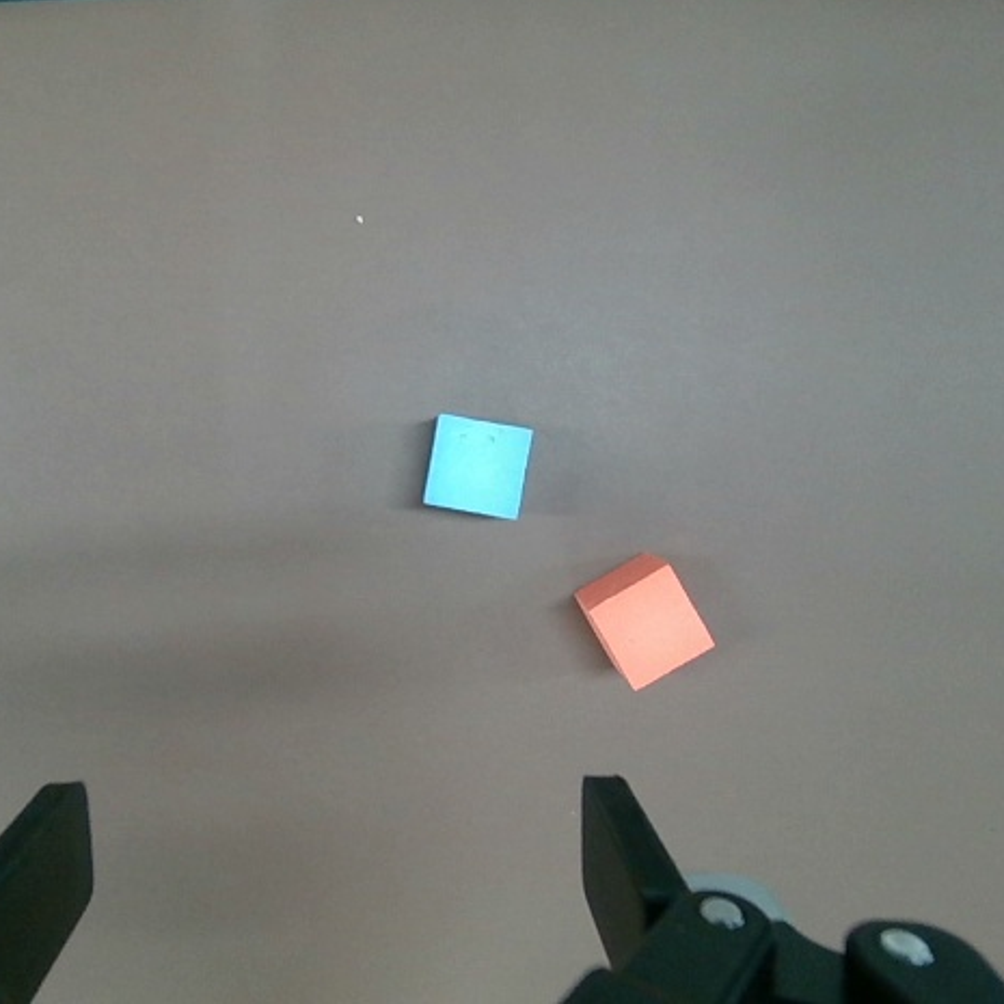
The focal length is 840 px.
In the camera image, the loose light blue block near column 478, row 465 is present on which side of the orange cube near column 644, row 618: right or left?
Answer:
left
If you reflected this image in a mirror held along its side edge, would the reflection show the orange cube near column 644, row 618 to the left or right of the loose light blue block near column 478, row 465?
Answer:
left
